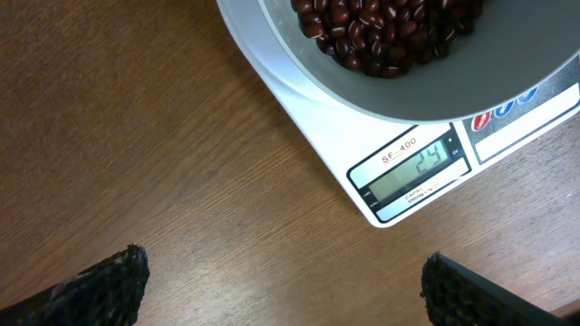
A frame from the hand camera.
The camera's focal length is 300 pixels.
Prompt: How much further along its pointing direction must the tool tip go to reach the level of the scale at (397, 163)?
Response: Looks like 9.1 centimetres.

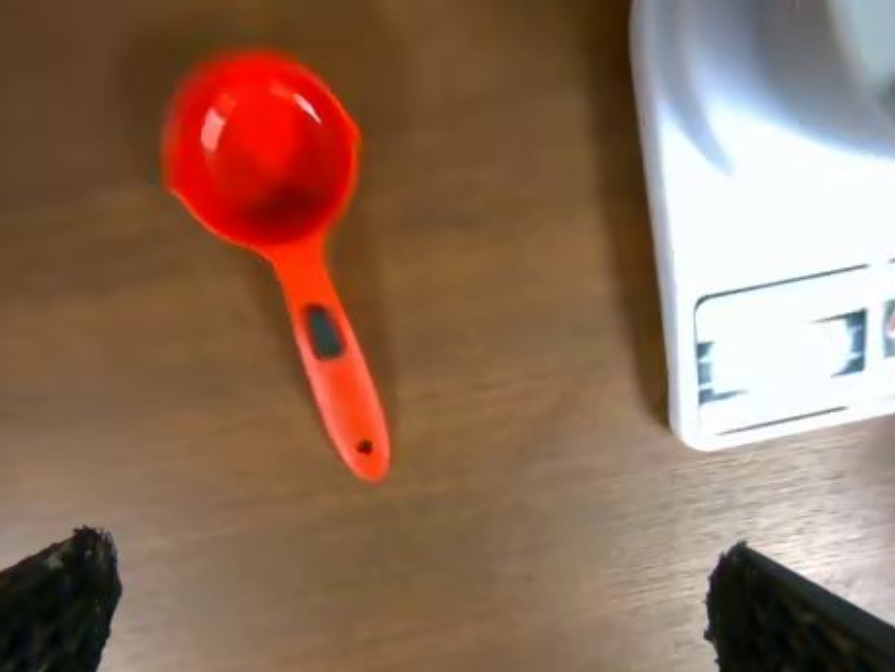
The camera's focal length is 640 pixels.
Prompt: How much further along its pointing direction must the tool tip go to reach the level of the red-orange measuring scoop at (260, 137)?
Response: Looks like 15.8 centimetres.

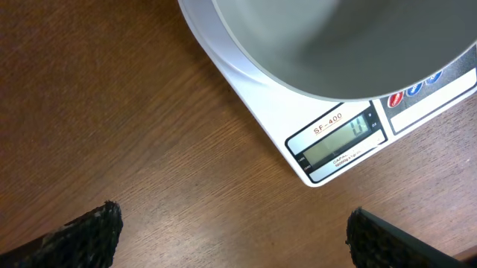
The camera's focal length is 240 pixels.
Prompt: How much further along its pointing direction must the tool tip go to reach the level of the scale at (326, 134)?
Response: Looks like 9.1 centimetres.

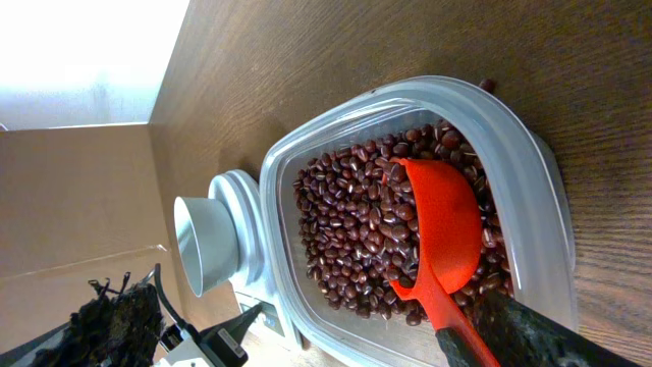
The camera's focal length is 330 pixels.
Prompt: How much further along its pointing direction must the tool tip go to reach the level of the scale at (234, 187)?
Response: Looks like 27.0 centimetres.

